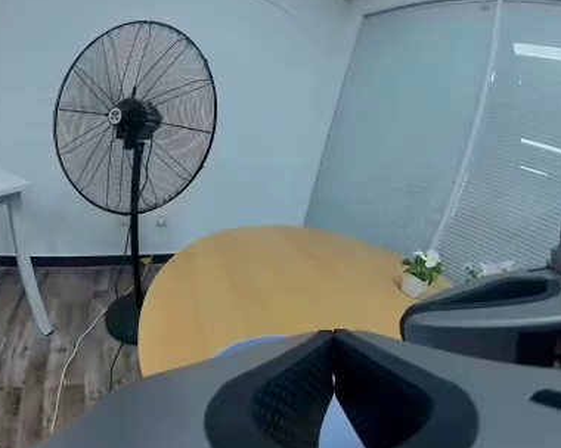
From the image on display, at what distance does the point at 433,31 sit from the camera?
933mm

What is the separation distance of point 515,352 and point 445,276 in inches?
45.86

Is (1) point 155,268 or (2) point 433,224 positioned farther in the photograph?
(1) point 155,268

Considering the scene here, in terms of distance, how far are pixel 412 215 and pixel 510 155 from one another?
60.6 centimetres

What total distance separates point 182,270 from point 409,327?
1.628 feet

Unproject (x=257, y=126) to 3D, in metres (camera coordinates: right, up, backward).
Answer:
(-0.184, 0.716, -1.582)

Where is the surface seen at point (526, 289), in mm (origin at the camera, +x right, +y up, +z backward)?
(142, -40, -79)

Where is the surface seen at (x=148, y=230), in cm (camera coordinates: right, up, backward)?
(-98.8, -4.8, -161.1)

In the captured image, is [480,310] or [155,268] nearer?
[480,310]

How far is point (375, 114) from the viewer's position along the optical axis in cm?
134.1

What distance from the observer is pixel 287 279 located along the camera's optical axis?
55.6cm

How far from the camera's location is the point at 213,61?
1.327 meters

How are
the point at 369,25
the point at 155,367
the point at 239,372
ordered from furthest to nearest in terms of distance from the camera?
the point at 369,25, the point at 155,367, the point at 239,372

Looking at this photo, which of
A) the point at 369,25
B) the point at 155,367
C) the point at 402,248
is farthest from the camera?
the point at 369,25

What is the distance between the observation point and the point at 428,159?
1.026 metres

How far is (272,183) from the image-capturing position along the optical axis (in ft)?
5.820

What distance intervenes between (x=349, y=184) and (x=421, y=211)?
587 millimetres

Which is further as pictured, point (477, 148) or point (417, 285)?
point (477, 148)

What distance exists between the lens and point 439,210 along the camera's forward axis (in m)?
0.978

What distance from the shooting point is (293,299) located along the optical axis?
0.480 metres

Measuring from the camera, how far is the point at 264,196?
1795 millimetres

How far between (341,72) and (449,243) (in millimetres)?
1579

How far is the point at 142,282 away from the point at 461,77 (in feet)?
7.757
